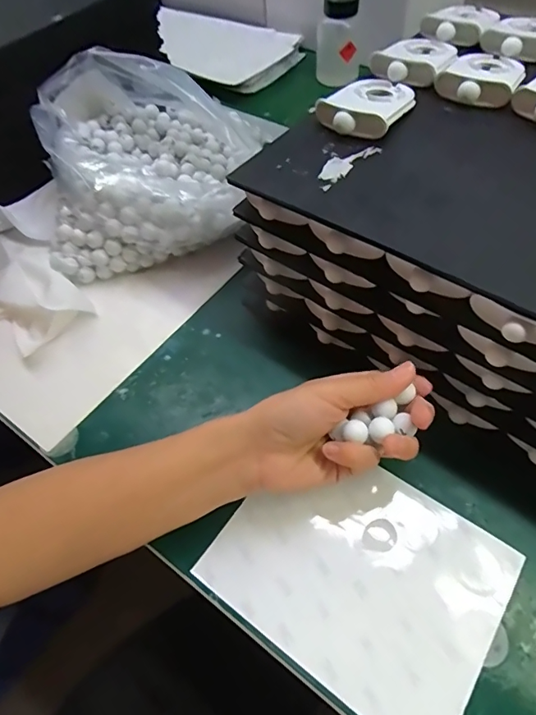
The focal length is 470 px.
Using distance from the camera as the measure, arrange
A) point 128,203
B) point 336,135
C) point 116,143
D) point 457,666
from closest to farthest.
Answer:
point 457,666, point 336,135, point 128,203, point 116,143

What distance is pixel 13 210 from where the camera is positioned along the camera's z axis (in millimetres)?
501

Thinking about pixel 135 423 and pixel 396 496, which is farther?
pixel 135 423

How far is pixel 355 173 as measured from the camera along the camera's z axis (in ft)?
1.078

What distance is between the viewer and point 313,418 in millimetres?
289

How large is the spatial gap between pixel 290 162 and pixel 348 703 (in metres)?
0.349

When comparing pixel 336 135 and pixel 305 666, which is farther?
pixel 336 135

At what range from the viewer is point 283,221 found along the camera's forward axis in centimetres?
33.2

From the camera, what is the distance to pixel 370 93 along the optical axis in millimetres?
372

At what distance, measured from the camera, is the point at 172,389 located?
38.9cm

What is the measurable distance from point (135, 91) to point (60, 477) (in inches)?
15.82

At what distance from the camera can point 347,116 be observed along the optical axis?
344mm

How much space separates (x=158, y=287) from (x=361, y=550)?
29.7 centimetres

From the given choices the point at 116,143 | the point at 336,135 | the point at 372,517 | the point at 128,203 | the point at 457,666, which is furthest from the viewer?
the point at 116,143

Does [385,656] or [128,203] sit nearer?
[385,656]

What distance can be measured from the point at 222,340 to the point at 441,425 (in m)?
0.196

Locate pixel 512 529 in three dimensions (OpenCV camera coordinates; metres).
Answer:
(0.166, 0.116, 0.315)

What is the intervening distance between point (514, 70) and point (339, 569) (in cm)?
41.5

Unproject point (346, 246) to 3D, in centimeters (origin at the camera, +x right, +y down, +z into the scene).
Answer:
(5.2, -7.3, 31.0)

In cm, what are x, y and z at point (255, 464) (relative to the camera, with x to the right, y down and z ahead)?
(-0.8, 6.6, 28.9)

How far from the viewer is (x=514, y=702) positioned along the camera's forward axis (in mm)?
262

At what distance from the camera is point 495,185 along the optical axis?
0.315 metres

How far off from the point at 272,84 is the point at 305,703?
2.550ft
